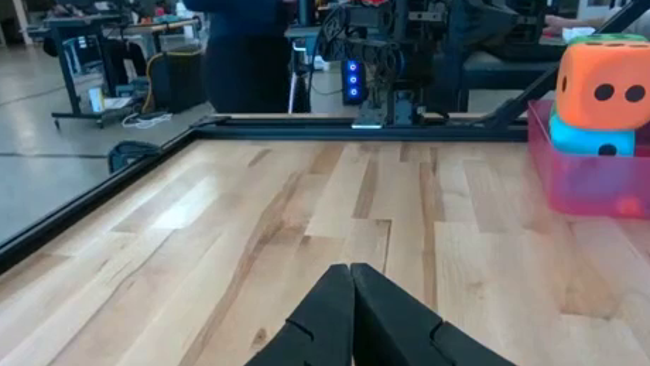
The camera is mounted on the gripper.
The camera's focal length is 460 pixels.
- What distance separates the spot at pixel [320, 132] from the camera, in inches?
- 30.5 inches
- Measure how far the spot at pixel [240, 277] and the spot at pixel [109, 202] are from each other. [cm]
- 26.6 centimetres
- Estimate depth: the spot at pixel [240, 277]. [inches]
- 15.9 inches
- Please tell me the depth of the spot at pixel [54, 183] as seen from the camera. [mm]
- 3162 millimetres
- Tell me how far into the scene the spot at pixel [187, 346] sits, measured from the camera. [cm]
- 32.3 centimetres
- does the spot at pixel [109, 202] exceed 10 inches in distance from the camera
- yes
